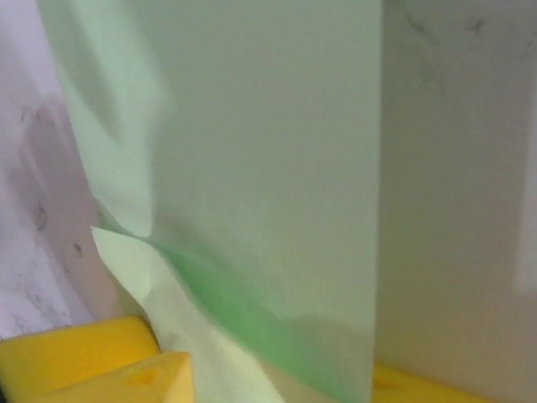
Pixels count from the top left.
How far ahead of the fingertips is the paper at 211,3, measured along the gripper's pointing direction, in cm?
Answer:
2.0cm
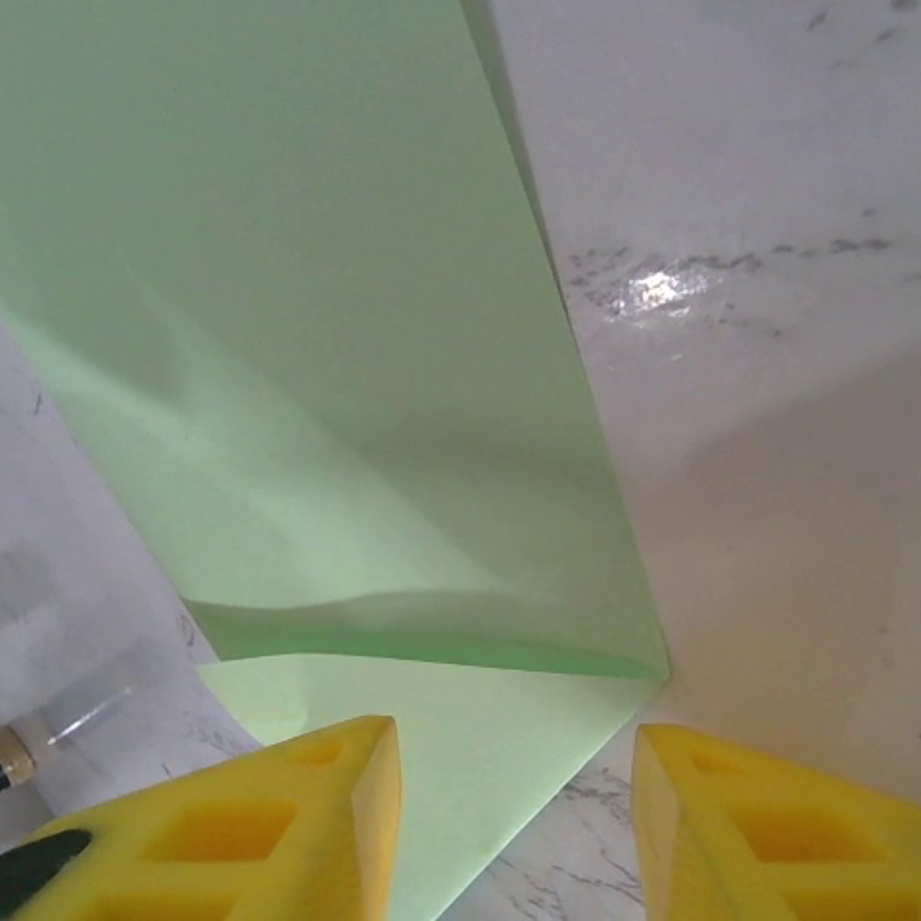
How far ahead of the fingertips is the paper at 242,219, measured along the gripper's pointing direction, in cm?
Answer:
4.5cm
